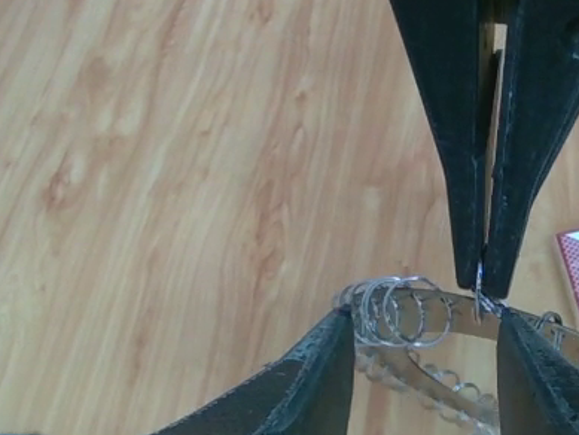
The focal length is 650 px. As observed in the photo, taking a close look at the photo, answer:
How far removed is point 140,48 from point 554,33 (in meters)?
0.54

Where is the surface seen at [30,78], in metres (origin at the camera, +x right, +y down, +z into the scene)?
(-0.224, -0.123, 0.640)

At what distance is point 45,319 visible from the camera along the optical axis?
0.51 meters

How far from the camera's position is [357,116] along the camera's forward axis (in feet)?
1.70

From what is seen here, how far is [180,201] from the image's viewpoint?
1.737ft

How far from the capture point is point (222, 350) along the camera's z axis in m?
0.46

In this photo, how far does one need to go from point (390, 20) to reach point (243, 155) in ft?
0.57

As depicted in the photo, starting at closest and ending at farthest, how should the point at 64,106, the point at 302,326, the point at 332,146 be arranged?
1. the point at 302,326
2. the point at 332,146
3. the point at 64,106

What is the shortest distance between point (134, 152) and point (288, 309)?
199mm

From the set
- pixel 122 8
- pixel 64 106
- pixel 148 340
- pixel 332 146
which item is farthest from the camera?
pixel 122 8

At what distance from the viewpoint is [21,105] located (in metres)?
0.63

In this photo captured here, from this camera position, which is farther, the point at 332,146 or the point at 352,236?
the point at 332,146

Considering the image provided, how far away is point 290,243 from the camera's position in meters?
0.48

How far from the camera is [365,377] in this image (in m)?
0.42

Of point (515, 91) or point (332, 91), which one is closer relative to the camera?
point (515, 91)

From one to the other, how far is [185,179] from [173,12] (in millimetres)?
185

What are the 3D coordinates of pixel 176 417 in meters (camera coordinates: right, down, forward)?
(-0.073, 0.133, 0.447)

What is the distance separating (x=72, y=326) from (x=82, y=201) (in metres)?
0.10

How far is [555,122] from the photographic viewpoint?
0.439ft

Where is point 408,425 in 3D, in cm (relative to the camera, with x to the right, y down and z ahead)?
(7.5, 13.2, 39.7)

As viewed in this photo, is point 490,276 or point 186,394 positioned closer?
point 490,276

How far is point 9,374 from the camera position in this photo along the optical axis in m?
0.50

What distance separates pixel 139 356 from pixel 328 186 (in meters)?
0.18
